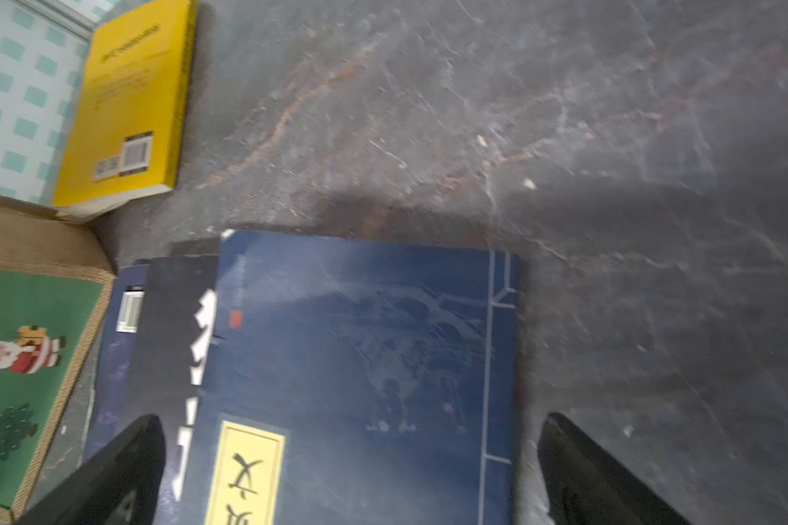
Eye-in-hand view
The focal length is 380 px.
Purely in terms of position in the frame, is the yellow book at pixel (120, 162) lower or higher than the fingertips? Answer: higher
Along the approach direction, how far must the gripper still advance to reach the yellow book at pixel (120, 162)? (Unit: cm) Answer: 28 cm
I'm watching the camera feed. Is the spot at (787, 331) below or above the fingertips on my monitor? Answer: above
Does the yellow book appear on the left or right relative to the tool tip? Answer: left
